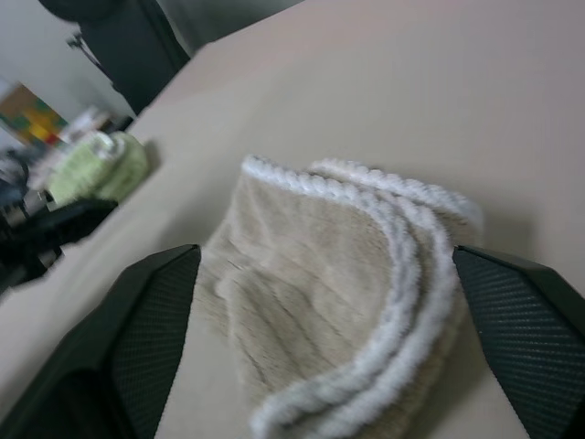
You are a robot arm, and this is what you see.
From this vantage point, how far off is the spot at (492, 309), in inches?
3.3 in
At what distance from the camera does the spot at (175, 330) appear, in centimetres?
7.9 cm
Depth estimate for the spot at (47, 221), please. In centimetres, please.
26.6 cm
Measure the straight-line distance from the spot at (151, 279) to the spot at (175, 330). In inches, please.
0.6 in
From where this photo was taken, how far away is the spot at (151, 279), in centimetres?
7.2 cm
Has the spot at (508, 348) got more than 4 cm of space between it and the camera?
yes
